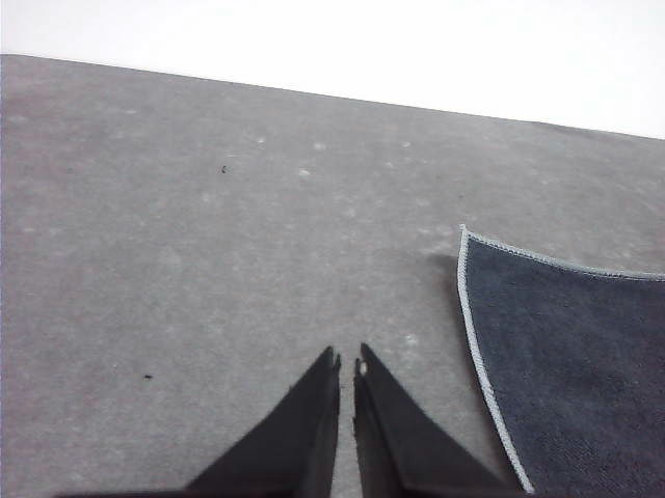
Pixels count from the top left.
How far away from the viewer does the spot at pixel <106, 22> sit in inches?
24.8 inches.

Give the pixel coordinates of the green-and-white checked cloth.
Green-and-white checked cloth not visible.

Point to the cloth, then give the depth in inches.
<572, 363>, 11.9 inches

